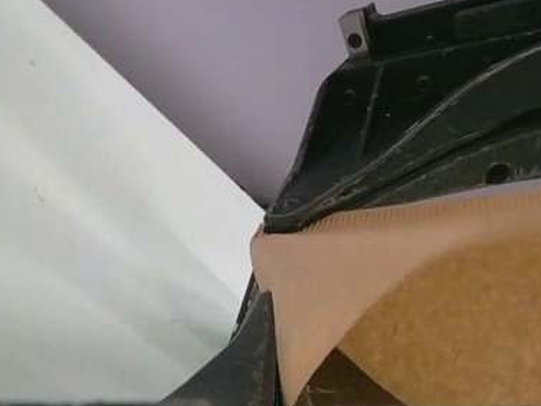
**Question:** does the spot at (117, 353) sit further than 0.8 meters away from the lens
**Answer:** no

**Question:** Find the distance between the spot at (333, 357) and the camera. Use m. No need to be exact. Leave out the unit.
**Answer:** 0.10

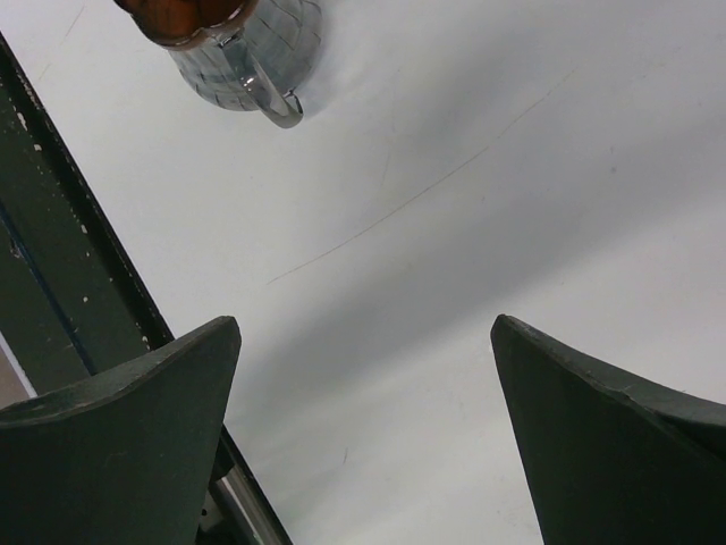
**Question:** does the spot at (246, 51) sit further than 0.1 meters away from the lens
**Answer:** yes

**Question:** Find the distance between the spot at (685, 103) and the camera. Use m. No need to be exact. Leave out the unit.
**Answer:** 0.28

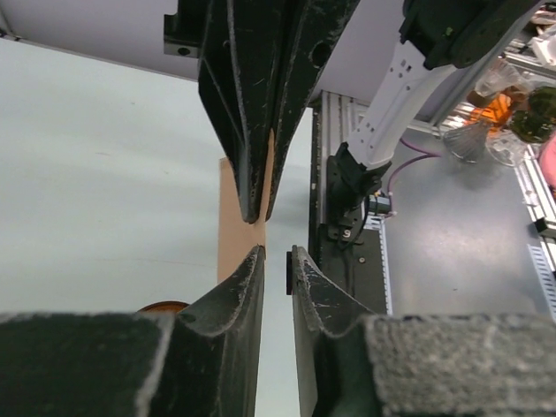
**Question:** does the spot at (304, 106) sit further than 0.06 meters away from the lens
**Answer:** yes

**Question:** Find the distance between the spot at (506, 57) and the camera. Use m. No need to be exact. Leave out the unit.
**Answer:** 0.79

